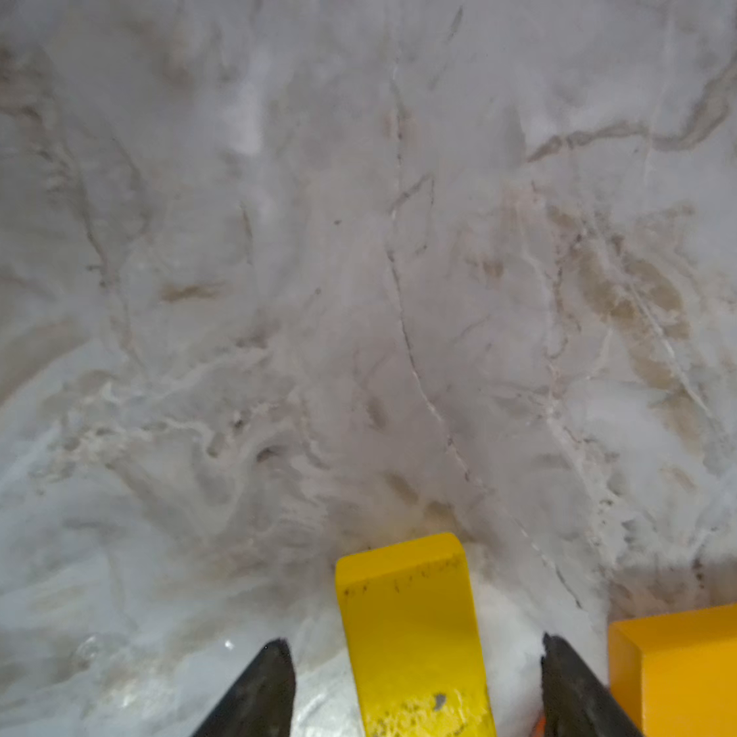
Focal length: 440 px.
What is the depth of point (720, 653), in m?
0.11
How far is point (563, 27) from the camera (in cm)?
11.3
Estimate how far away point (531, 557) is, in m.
0.12
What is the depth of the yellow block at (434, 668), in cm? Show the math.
Real size ≈ 3.0 cm
Edge pixels: (355, 683), (483, 659)
Size in pixels = √((483 − 355)² + (683 − 659)²) = 130 px
Distance from the camera = focal length × real size / size in pixels = 440 × 3.0 / 130 = 10.2 cm
